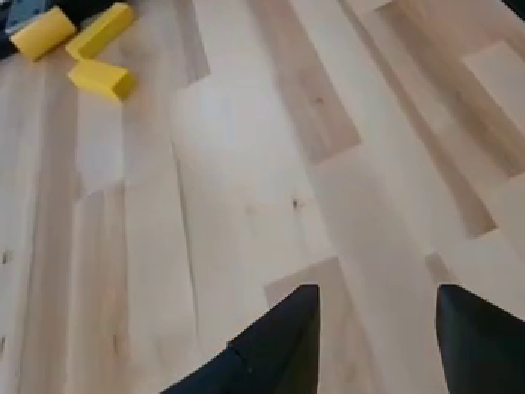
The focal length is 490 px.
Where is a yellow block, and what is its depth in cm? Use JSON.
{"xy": [112, 23], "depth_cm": 50.6}
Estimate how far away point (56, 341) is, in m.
0.305
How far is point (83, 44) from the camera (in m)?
0.493
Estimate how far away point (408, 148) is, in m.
0.311
